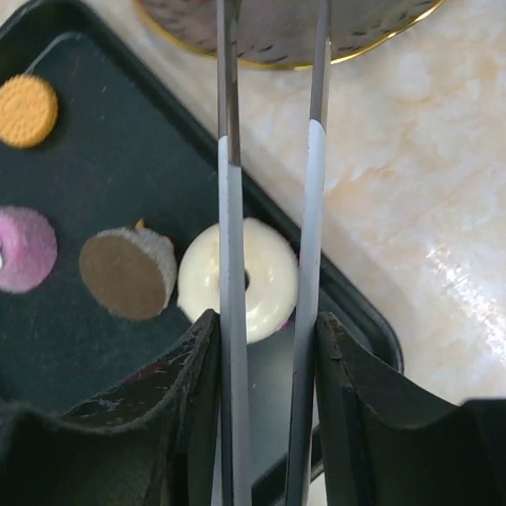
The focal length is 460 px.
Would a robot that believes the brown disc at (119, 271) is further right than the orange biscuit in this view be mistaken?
No.
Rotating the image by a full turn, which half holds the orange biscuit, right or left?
Left.
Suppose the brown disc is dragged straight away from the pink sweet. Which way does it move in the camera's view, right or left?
Right.
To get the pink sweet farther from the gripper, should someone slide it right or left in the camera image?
Left.
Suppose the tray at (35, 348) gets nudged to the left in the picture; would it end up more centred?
No.
